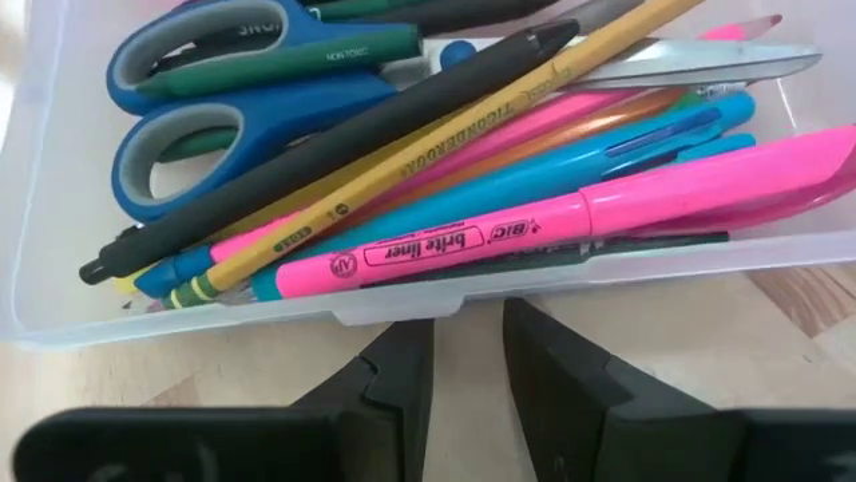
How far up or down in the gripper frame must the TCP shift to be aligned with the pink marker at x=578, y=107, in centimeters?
Move the gripper 4.9 cm up.
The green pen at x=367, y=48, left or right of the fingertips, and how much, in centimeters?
Approximately 2.8 cm left.
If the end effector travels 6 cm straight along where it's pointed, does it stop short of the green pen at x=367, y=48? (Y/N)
N
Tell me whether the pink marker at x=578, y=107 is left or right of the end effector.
Right, no doubt.
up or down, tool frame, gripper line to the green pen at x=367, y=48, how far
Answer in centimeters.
A correction of 6.4 cm up.
